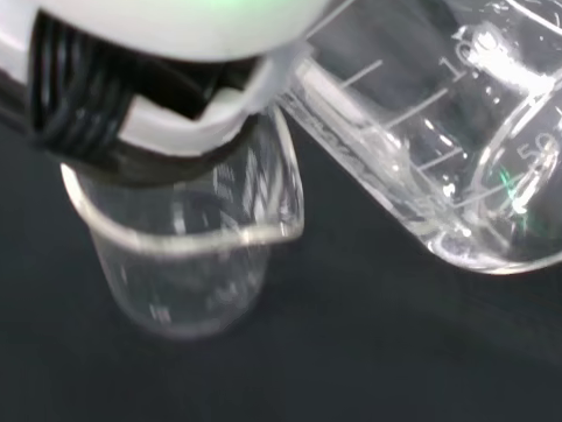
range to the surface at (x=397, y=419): 10.9 inches.
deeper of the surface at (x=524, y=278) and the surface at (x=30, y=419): The surface at (x=524, y=278).
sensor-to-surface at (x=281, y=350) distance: 11.2 inches.
